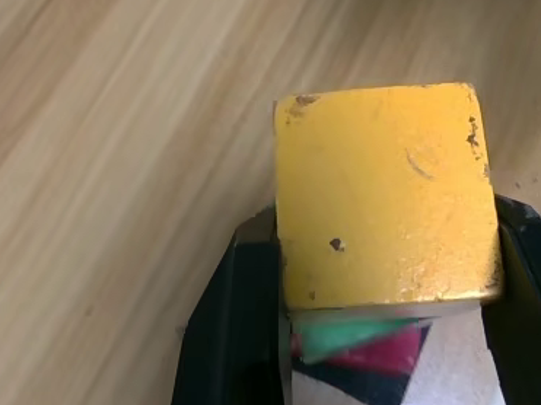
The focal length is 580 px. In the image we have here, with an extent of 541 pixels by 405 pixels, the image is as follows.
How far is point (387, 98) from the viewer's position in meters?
0.105

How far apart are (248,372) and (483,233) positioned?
4.7cm

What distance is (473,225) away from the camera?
0.323 ft

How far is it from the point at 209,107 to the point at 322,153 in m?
0.155

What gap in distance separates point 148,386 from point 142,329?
0.069 ft

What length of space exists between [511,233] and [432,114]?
0.084 feet

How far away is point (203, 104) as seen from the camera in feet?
0.826

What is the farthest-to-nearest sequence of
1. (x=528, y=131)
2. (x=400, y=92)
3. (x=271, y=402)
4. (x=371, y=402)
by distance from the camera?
(x=528, y=131) > (x=371, y=402) > (x=400, y=92) > (x=271, y=402)

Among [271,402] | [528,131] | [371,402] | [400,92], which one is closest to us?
[271,402]

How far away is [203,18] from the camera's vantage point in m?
0.265

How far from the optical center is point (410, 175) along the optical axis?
10.1cm

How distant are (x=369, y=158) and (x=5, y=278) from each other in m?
0.179

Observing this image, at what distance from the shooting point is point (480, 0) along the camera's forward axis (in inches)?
10.42

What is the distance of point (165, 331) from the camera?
8.72 inches

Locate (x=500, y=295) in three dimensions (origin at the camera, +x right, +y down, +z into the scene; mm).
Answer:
(39, 16, 96)

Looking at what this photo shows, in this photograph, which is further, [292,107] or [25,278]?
[25,278]

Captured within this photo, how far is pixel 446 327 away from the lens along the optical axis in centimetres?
21.9

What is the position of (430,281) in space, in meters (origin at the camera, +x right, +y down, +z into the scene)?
(0.027, 0.013, 0.097)

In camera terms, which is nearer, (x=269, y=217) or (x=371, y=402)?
(x=269, y=217)

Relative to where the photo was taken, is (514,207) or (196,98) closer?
(514,207)

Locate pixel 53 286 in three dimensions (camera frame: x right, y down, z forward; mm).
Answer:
(-84, 32, 228)

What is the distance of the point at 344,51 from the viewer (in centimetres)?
25.8

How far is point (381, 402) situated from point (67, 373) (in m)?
0.116
